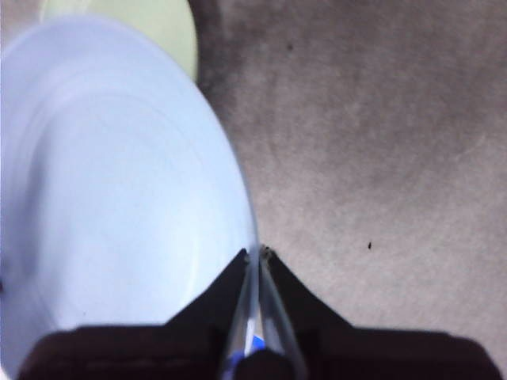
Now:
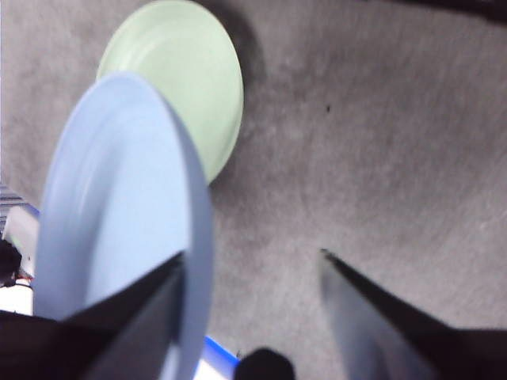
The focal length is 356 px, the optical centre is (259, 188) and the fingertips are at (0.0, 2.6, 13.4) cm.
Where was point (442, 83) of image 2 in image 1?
[408, 5]
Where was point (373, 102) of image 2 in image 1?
[336, 35]
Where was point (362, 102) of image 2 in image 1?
[325, 36]
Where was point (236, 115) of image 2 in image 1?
[191, 58]
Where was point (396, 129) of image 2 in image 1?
[363, 62]
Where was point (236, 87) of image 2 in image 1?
[188, 26]
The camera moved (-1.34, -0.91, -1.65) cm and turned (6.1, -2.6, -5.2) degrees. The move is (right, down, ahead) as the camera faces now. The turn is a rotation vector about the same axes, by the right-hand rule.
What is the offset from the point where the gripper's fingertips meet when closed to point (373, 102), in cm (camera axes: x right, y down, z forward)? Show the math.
Same point in image 1: (336, 35)
Lens distortion: small
Without the rotation = (336, 35) rotated by (-6.1, 2.6, 5.2) degrees = (361, 85)
Shift in y = 85 - 102 = -17 px
Pixels from centre = 85 - 188 = -103 px
Depth = (focal length * move down - pixels from centre * move ahead) / shift = (356 * (-0.91) - (-103) * (-1.65)) / (-17) = (-323.96 - 169.95) / (-17) = -493.91 / (-17) = 29.1 cm
Right of the camera = (x - centre x) * depth / focal length = (373 - 259) * 29.1 / 356 = 9.3 cm
Down from the camera = (y - centre y) * depth / focal length = (102 - 188) * 29.1 / 356 = -7.0 cm
From the fingertips = (right, down, depth) - fingertips = (9.3, -7.0, 29.1) - (0.0, 2.6, 13.4) = (9.3, -9.6, 15.7) cm
Would the fingertips close on that exact spot? no
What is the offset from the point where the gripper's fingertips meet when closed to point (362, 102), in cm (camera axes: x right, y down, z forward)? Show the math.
Same point in image 1: (325, 36)
Lens distortion: small
Without the rotation = (325, 36) rotated by (-6.1, 2.6, 5.2) degrees = (351, 85)
Shift in y = 85 - 102 = -17 px
Pixels from centre = 85 - 188 = -103 px
Depth = (focal length * move down - pixels from centre * move ahead) / shift = (356 * (-0.91) - (-103) * (-1.65)) / (-17) = (-323.96 - 169.95) / (-17) = -493.91 / (-17) = 29.1 cm
Right of the camera = (x - centre x) * depth / focal length = (362 - 259) * 29.1 / 356 = 8.4 cm
Down from the camera = (y - centre y) * depth / focal length = (102 - 188) * 29.1 / 356 = -7.0 cm
From the fingertips = (right, down, depth) - fingertips = (8.4, -7.0, 29.1) - (0.0, 2.6, 13.4) = (8.4, -9.6, 15.7) cm
Would the fingertips close on that exact spot? no
